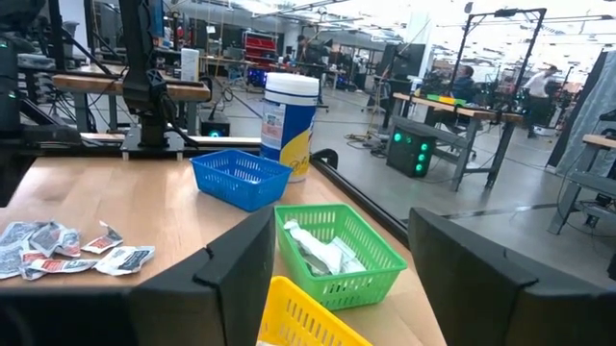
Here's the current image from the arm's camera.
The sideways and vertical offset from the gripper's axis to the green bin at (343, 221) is 3.8 centimetres to the right and 16.8 centimetres down.
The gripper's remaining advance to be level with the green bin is 30.5 centimetres.
